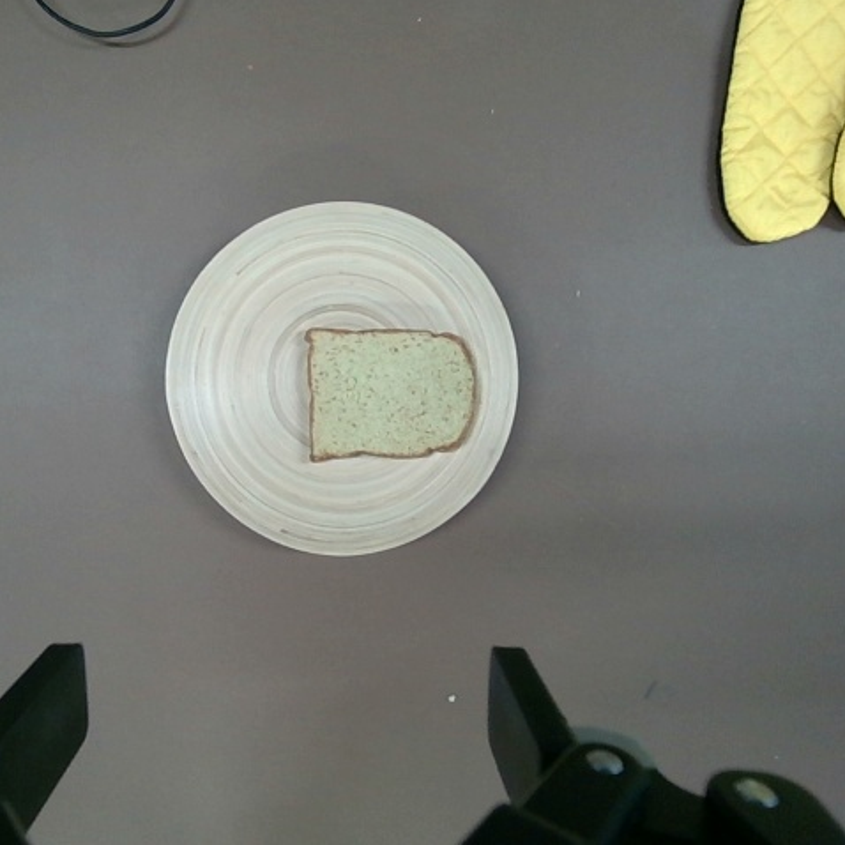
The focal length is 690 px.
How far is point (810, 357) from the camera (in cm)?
62.4
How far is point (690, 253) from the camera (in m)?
0.618
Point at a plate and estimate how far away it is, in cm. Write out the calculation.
Location: (343, 266)
Endpoints: (218, 253), (468, 503)
Apparent span = √((468 - 218)² + (503 - 253)²) = 354 px
True span ≈ 30.3 cm
Distance = focal length × true span / apparent span = 690 × 30.3 / 354 = 59.1 cm
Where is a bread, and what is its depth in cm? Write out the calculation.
Location: (393, 393)
Endpoints: (310, 395), (476, 389)
Apparent span = √((476 - 310)² + (395 - 389)²) = 166 px
True span ≈ 14.3 cm
Distance = focal length × true span / apparent span = 690 × 14.3 / 166 = 59.4 cm
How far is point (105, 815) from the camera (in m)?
0.656
